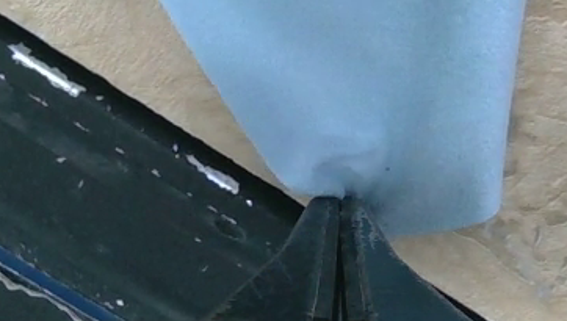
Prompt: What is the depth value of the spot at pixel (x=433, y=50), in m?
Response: I'd estimate 0.12 meters.

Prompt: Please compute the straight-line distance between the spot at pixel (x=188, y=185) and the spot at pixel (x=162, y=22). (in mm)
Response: Around 38 millimeters, point to point.

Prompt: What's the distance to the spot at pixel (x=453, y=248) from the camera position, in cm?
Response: Somewhere near 15 centimeters.

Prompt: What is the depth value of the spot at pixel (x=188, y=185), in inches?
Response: Somewhere near 6 inches.

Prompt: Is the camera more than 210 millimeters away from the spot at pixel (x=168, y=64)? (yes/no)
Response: no

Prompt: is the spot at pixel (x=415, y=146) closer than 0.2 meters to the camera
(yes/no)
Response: yes

